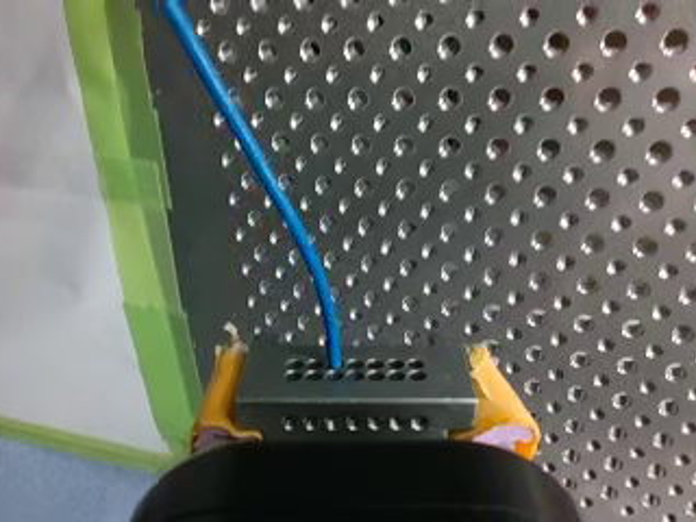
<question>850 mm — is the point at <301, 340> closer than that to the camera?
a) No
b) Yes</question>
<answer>b)</answer>
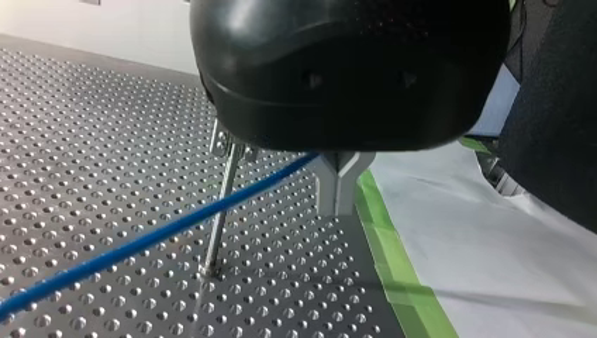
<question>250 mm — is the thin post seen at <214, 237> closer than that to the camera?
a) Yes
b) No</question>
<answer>b)</answer>
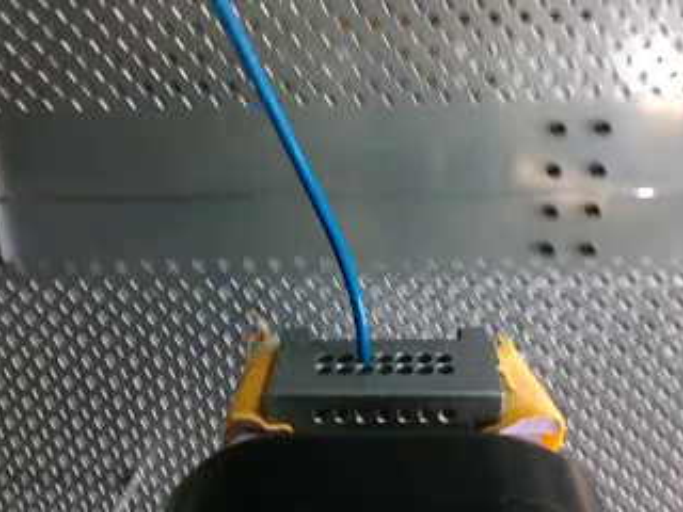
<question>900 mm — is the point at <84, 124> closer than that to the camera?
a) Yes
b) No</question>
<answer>a)</answer>
